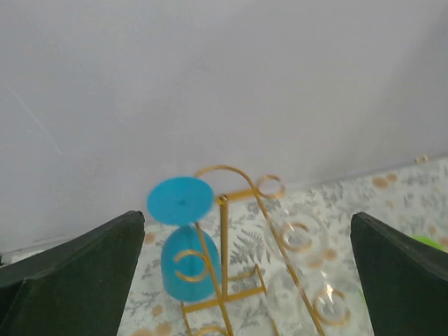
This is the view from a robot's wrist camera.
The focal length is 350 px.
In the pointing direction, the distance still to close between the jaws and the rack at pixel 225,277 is 14cm.
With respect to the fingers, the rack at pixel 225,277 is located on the left.
